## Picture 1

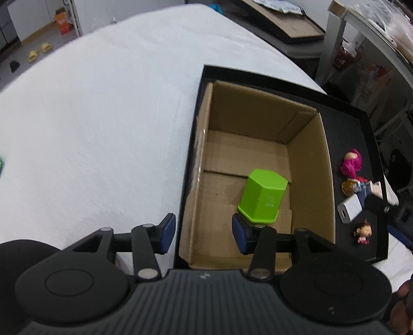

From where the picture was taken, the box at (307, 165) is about 8.8 inches away.
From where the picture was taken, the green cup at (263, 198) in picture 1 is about 7.9 inches away.
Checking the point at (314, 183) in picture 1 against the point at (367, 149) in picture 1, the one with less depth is the point at (314, 183) in picture 1.
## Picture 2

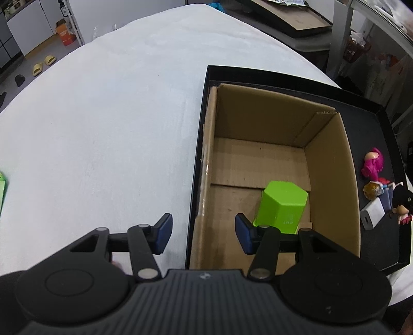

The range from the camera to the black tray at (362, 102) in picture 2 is 11.0 inches.
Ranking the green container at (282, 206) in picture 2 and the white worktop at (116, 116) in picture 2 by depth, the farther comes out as the white worktop.
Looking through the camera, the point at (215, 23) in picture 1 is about 17.3 inches away.
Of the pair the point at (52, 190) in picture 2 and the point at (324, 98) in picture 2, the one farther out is the point at (324, 98) in picture 2.
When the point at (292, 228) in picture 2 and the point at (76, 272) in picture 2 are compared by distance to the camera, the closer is the point at (76, 272) in picture 2.
